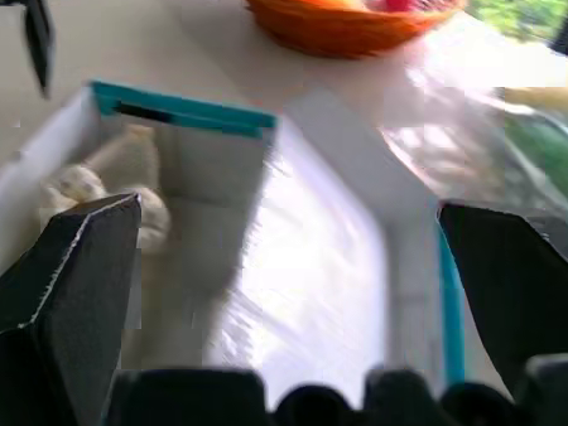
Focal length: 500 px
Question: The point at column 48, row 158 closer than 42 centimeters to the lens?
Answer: Yes

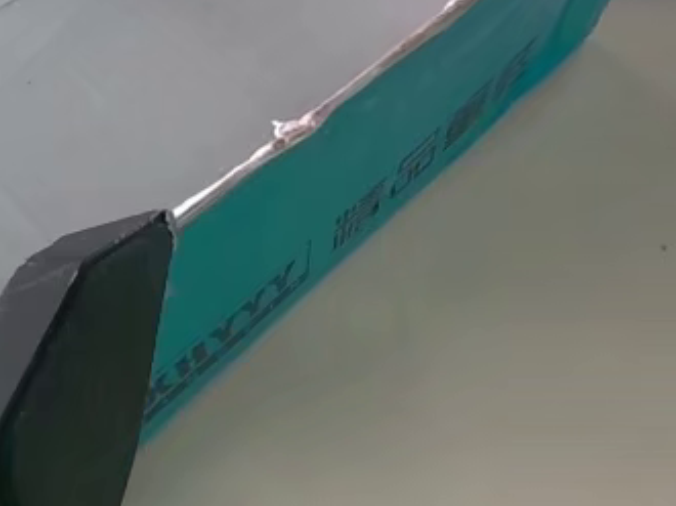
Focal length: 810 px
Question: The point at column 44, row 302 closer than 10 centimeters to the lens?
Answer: Yes

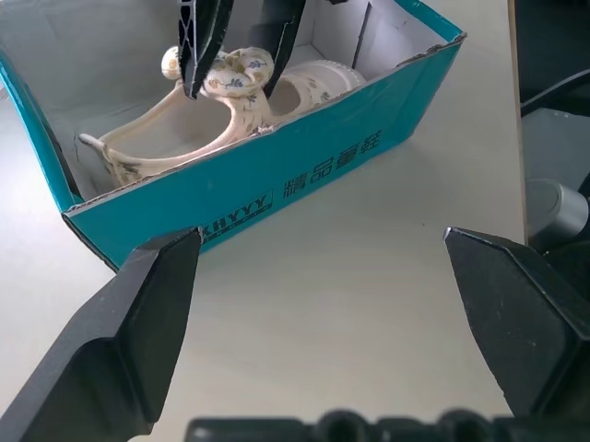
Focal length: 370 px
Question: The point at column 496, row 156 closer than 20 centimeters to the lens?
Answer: No

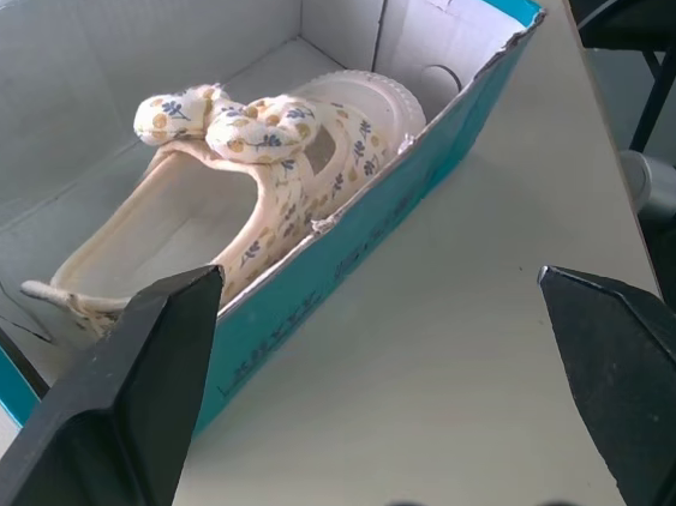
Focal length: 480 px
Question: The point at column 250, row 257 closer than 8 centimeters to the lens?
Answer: No

